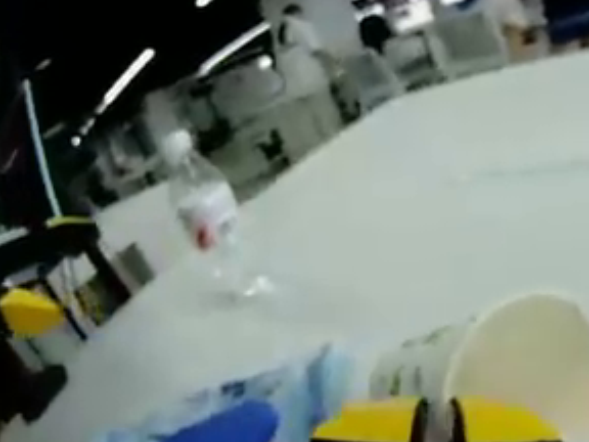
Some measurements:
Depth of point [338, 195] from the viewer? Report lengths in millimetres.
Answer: 600 millimetres
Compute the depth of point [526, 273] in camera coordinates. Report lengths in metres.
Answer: 0.252 metres
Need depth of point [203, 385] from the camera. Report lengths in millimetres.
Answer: 337 millimetres
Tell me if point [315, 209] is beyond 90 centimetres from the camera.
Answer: Nope
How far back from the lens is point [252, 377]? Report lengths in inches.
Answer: 11.8 inches
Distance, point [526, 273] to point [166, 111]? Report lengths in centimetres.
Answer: 539.0 centimetres
